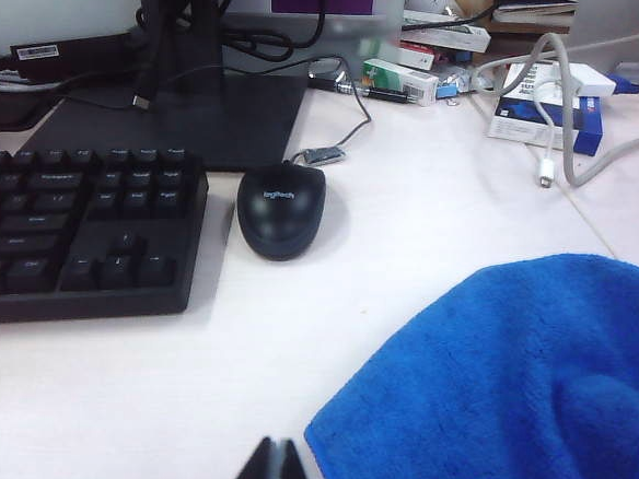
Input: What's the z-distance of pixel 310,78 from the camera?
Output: 0.593 m
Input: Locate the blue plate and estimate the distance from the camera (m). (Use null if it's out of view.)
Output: null
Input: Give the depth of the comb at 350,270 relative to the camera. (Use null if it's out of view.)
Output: null
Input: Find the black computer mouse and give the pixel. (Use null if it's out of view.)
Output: 281,209
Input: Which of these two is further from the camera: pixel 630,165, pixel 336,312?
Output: pixel 630,165
